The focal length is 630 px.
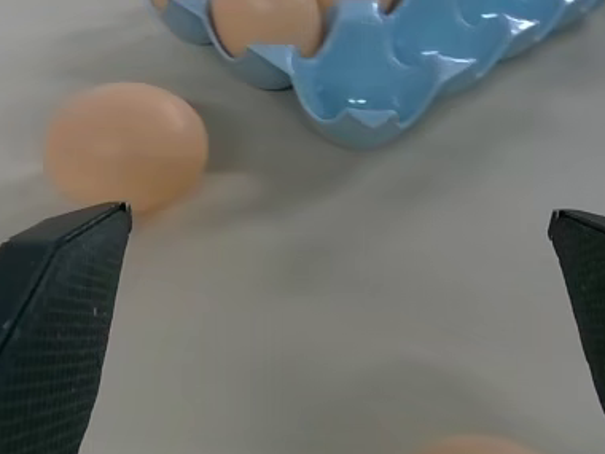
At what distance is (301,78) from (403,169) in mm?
49

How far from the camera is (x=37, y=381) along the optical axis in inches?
2.69

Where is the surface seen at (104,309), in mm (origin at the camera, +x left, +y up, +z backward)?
(28, -12, -91)

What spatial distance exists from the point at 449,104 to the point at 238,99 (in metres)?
0.088

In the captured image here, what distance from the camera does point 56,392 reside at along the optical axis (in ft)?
0.239

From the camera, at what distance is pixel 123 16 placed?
0.285m

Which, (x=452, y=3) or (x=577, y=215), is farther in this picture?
(x=452, y=3)

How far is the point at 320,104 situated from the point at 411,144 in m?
0.042

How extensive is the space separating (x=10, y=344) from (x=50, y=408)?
12 millimetres

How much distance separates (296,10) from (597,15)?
196mm

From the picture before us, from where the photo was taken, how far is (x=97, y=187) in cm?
17.5

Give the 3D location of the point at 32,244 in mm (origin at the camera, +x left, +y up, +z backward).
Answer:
(33, -2, -76)

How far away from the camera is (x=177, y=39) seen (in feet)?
0.905

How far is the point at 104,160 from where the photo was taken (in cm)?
17.3

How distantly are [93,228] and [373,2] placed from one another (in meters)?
0.178

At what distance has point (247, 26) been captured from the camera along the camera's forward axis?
8.78 inches

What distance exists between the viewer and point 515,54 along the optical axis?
0.280 meters

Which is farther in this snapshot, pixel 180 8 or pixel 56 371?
pixel 180 8

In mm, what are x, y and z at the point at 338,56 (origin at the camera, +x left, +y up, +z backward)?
(-13, 62, -223)

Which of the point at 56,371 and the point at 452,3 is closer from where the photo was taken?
the point at 56,371

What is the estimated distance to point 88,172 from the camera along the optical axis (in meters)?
0.174
